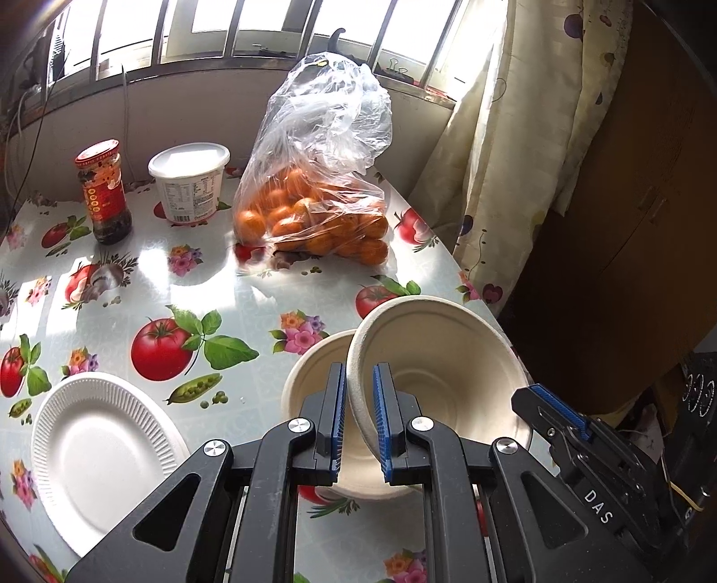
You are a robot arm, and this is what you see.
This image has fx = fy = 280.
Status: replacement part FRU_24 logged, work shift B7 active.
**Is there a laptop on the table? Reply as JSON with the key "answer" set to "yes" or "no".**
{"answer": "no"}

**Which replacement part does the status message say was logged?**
The replacement part logged is FRU_24.

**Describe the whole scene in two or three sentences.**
A black gripper is holding a pale bowl above a table covered with a tomato-and-flower print cloth. On the table are another pale bowl, a white plate, a jar with a red lid, a white tub and a clear plastic bag of orange fruit. Behind the table is a barred window, with a patterned curtain and a brown cabinet to the right.

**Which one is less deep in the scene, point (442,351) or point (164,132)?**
Point (442,351).

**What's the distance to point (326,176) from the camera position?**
Roughly 12.7 in.

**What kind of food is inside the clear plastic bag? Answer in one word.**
Fruit

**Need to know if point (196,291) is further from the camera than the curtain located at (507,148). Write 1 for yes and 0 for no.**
0

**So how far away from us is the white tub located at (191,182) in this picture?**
Roughly 10.8 in.

